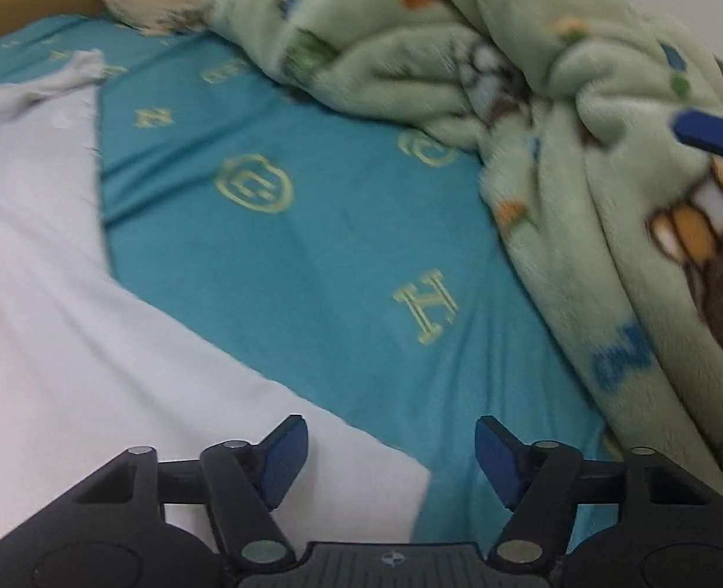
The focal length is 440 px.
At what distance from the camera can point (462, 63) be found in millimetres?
407

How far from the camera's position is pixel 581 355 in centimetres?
23.7

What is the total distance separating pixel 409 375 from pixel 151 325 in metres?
0.141

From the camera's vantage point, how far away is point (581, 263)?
0.247 metres

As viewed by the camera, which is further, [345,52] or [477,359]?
[345,52]

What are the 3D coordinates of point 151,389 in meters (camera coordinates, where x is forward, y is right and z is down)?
(0.185, -0.100, 0.043)

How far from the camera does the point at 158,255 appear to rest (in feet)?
0.835

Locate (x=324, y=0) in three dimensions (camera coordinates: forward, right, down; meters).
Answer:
(0.407, -0.047, -0.329)

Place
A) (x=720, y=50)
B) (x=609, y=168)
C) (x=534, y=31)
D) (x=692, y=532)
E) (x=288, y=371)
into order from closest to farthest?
(x=692, y=532) < (x=288, y=371) < (x=609, y=168) < (x=534, y=31) < (x=720, y=50)

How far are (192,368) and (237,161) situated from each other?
0.222 m

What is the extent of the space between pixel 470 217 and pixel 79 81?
1.538 ft

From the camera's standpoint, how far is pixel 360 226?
0.323 metres

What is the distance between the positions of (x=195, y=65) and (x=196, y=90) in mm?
133

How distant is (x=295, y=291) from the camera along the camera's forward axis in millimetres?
263

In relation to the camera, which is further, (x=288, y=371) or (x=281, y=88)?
(x=281, y=88)

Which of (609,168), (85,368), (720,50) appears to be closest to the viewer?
(85,368)

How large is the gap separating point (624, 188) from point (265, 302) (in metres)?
0.235

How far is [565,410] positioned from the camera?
229mm

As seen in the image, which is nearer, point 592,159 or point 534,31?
point 592,159

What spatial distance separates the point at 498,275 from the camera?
300 millimetres

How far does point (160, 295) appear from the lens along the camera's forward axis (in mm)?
232

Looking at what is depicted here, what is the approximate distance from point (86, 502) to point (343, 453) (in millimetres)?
127

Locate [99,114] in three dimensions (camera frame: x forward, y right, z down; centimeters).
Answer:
(36.9, -27.7, -19.0)
